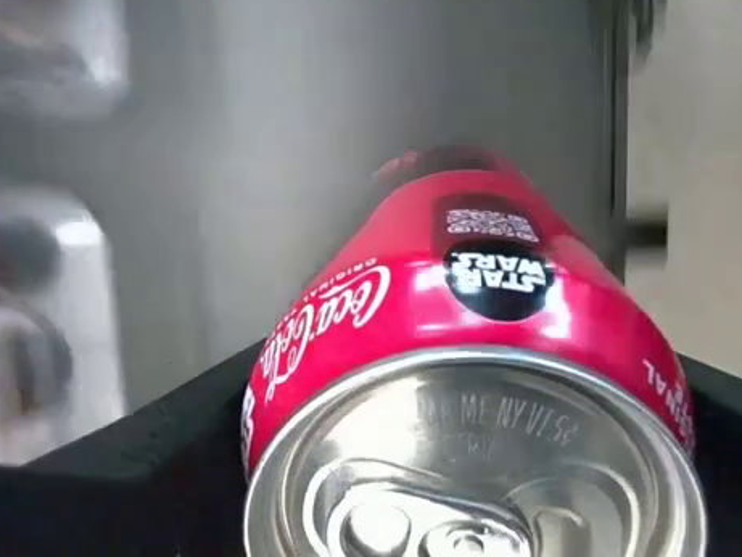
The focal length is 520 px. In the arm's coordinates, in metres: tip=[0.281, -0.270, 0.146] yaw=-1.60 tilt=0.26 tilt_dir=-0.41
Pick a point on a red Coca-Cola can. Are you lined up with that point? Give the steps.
Red Coca-Cola can: pixel (472, 400)
Going straight down, the gripper lands at: (456, 362)
Gap right in the picture ~ -0.008 m (measured parallel to the ground, though from here the point appears right of the landing spot)
Gap up in the picture ~ 0.013 m (measured parallel to the ground, though from here the point appears below the landing spot)
Picture right, in the arm's axes = (cos(yaw), sin(yaw)) = (cos(-1.60), sin(-1.60)) = (-0.029, -1.000)
Picture up, in the arm's axes = (-sin(yaw), cos(yaw)) = (1.000, -0.029)
Move = gap right * picture right + gap up * picture up = -0.008 * (-0.029, -1.000) + 0.013 * (1.000, -0.029) = (0.013, 0.008) m
Target = tip + move = (0.281, -0.270) + (0.013, 0.008) = (0.294, -0.262) m
Length of the move = sqrt(0.013**2 + 0.008**2) = 0.015 m
Lined up (within 0.02 m)? 0.015 < 0.02, so yes
